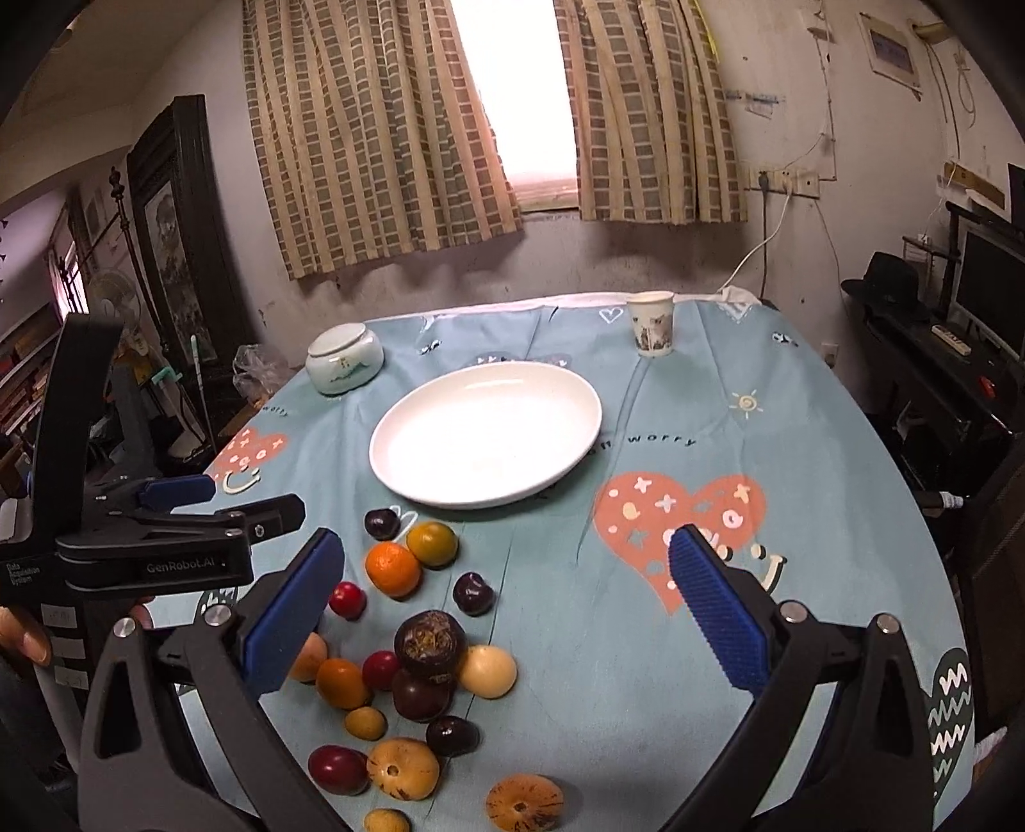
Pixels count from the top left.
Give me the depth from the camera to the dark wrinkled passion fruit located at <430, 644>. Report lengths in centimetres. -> 20.3 cm
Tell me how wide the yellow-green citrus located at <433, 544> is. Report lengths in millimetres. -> 42 mm
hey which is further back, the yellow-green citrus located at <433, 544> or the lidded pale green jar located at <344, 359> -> the lidded pale green jar
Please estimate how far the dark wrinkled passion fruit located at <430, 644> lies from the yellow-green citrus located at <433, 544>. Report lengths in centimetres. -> 10.4 cm
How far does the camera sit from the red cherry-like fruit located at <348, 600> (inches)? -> 10.7 in
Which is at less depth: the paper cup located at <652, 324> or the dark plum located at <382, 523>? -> the dark plum
